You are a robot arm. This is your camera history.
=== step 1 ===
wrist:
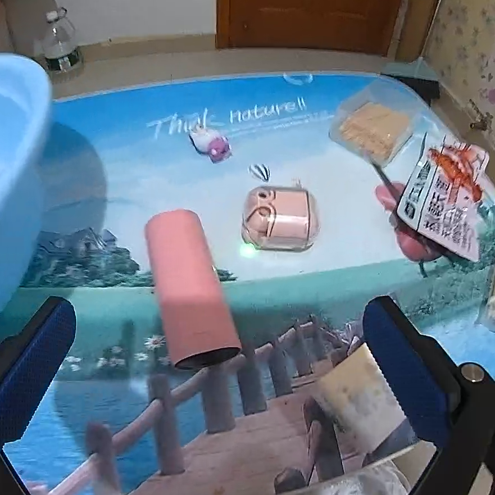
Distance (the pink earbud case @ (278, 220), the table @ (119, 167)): 14.0 centimetres
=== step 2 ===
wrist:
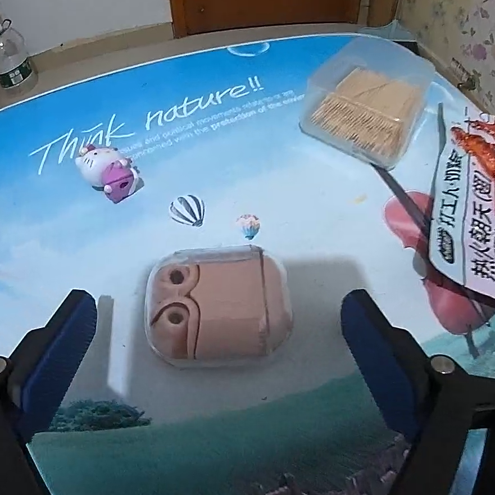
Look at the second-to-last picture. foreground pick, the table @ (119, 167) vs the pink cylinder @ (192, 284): the pink cylinder
